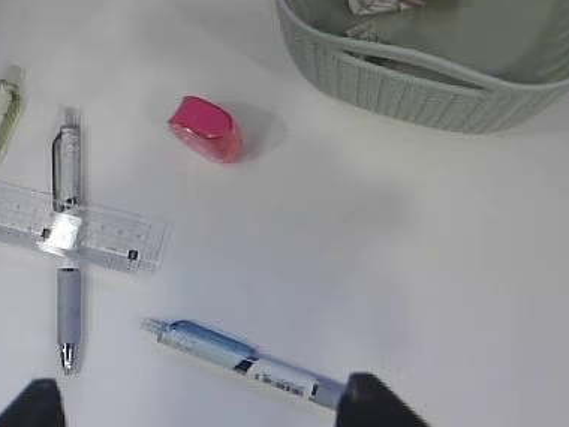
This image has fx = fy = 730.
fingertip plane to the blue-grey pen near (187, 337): 22 cm.
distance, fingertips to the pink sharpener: 27 cm.
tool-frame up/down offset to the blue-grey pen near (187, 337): Down by 13 cm.
